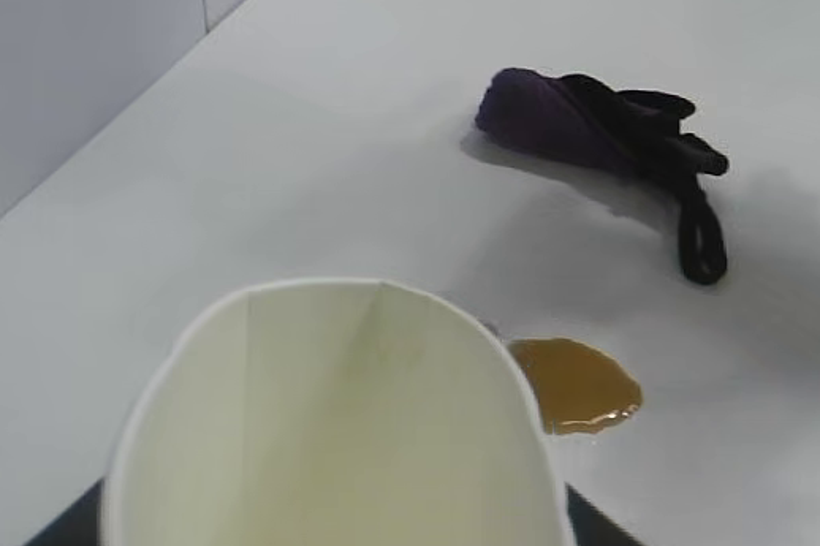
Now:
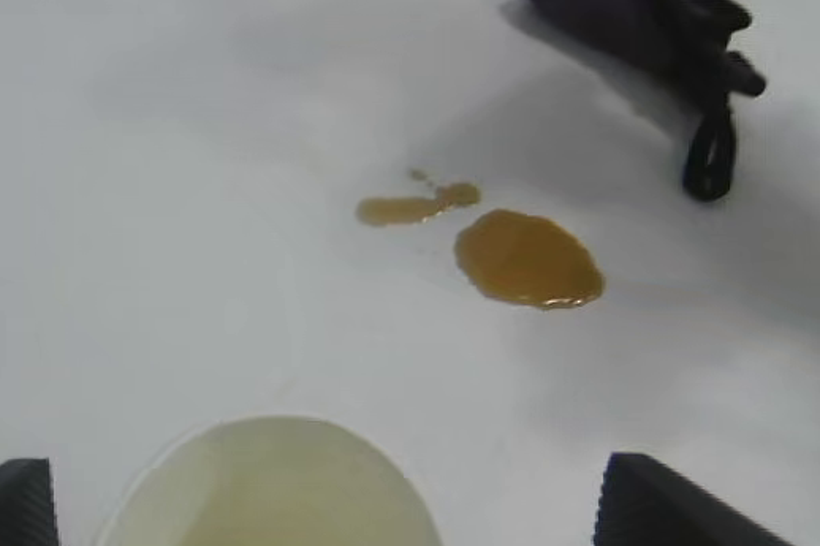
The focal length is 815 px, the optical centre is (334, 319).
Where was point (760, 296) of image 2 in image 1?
[790, 366]
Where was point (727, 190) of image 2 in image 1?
[725, 269]
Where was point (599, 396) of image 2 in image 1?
[672, 508]
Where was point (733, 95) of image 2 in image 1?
[701, 178]
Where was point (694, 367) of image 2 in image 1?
[752, 455]
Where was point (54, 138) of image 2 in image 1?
[82, 377]
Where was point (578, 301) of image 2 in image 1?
[624, 413]
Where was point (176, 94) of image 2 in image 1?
[185, 303]
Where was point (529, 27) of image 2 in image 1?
[492, 156]
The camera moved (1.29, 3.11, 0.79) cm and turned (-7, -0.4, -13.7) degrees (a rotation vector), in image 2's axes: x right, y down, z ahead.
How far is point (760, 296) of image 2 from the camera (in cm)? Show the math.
Same point in image 1: (790, 366)
Lens distortion: small
Corrected for the turn = (790, 366) rotated by (7, 0.4, 13.7) degrees = (782, 374)
Disparity in y = 374 − 296 = 78 px
Pixels from centre = 374 − 319 = 55 px
Depth = (focal length × move down − pixels from centre × move ahead) / disparity = (815 × 3.11 − 55 × 0.79) / 78 = (2534.65 − 43.45) / 78 = 2491.2 / 78 = 31.9 cm
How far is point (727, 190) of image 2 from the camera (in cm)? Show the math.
Same point in image 1: (725, 269)
Lens distortion: small
Corrected for the turn = (725, 269) rotated by (7, 0.4, 13.7) degrees = (748, 265)
Disparity in y = 265 − 190 = 75 px
Pixels from centre = 265 − 319 = -54 px
Depth = (focal length × move down − pixels from centre × move ahead) / disparity = (815 × 3.11 − (-54) × 0.79) / 75 = (2534.65 − (-42.66)) / 75 = 2577.31 / 75 = 34.4 cm
